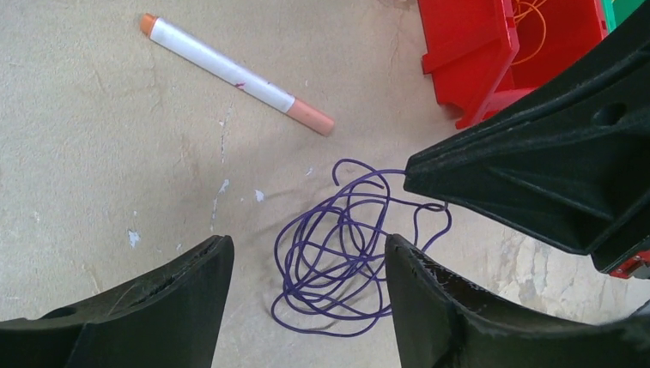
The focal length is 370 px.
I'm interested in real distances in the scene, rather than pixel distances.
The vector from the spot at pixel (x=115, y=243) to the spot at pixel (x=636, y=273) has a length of 0.230 metres.
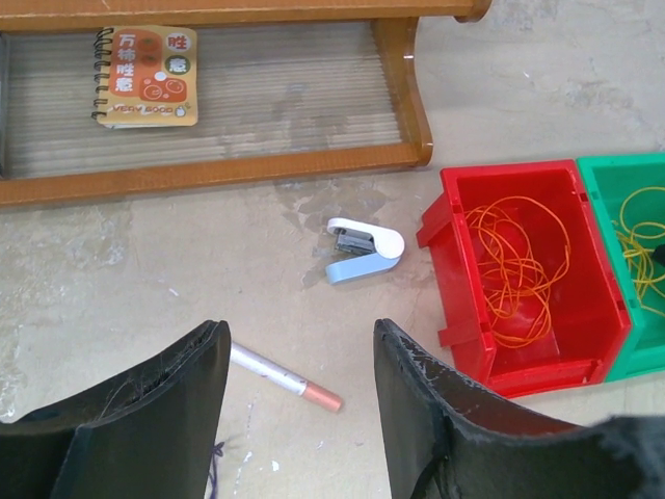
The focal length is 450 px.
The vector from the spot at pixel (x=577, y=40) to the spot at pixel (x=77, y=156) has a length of 0.550 metres.
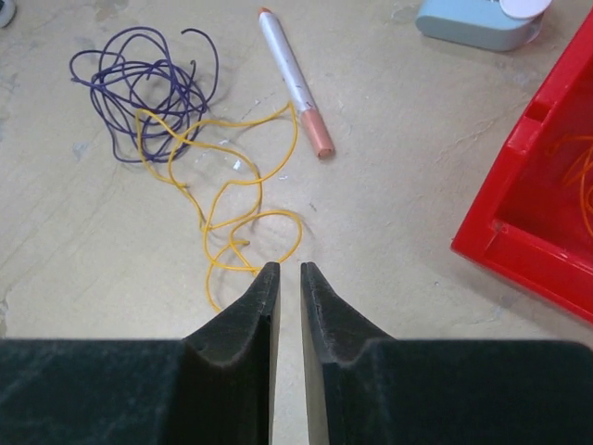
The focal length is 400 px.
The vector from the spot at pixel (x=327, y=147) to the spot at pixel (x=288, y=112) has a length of 0.044 metres.
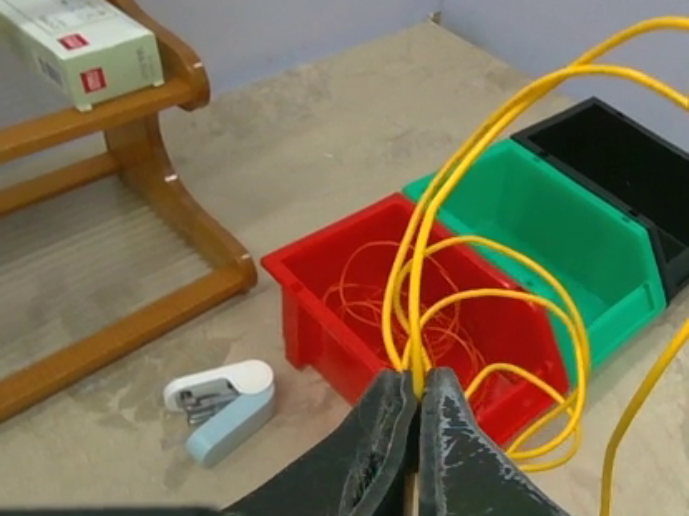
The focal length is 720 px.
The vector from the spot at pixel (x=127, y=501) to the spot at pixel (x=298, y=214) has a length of 0.269 metres.
